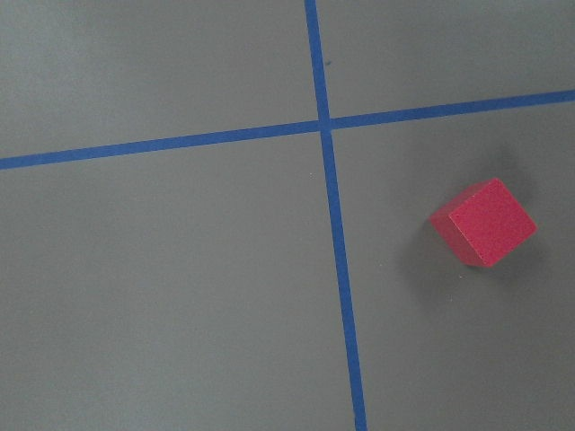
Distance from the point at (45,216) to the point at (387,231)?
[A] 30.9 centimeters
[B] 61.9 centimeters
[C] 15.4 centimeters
A
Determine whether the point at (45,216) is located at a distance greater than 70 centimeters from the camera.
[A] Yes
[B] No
B
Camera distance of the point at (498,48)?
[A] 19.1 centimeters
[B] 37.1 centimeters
B
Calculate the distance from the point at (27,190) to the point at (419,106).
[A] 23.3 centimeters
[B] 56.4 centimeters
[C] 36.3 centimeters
C
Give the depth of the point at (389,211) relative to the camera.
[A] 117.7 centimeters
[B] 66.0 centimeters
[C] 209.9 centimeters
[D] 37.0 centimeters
D
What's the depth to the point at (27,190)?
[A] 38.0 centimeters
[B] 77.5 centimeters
A
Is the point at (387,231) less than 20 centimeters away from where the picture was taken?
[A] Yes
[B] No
B
